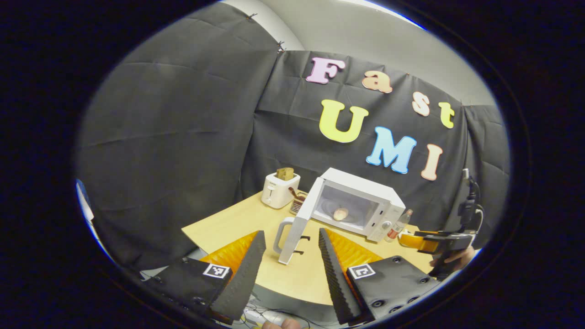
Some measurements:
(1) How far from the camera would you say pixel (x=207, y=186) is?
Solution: 872 mm
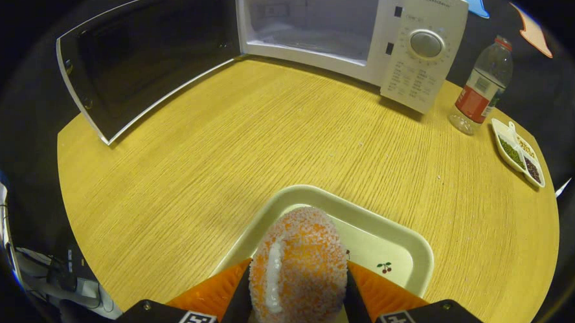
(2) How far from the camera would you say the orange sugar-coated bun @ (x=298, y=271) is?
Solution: 94 mm
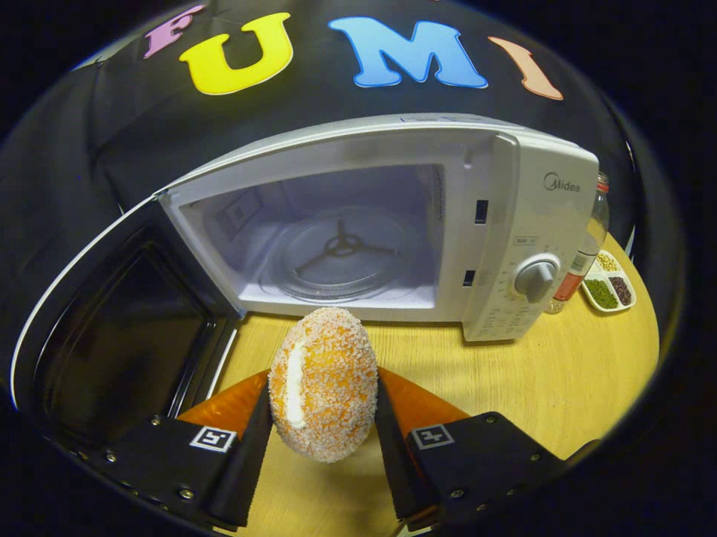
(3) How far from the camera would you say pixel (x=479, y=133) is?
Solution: 114 mm
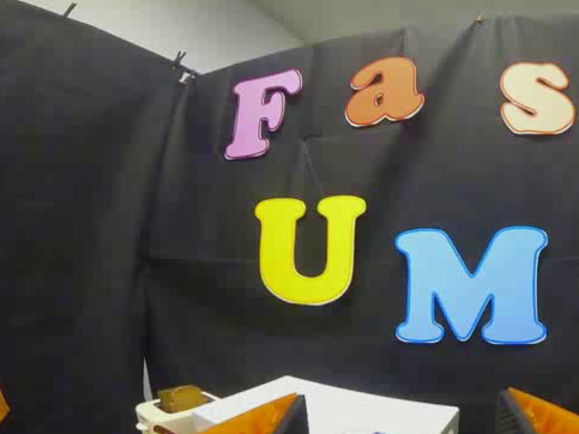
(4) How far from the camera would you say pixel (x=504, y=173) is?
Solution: 730 mm
